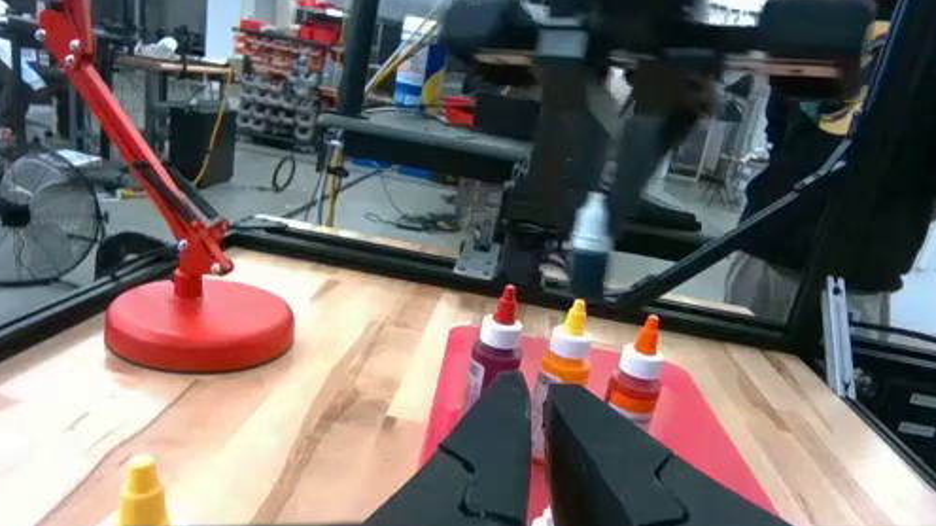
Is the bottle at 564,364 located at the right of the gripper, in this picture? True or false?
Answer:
true
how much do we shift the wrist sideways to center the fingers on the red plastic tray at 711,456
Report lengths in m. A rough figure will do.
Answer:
Seen from the wrist camera, the red plastic tray at 711,456 is offset from the fingertips by 0.17 m to the right.
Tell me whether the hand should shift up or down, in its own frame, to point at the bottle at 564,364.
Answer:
In the gripper's frame, the vertical direction toward the bottle at 564,364 is down.
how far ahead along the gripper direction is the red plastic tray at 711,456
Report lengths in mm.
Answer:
Measured along the approach axis, the fingertips are short of the red plastic tray at 711,456 by 320 mm.
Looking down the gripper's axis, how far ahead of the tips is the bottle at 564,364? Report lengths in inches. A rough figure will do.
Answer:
The gripper's remaining advance to be level with the bottle at 564,364 is 12 in.
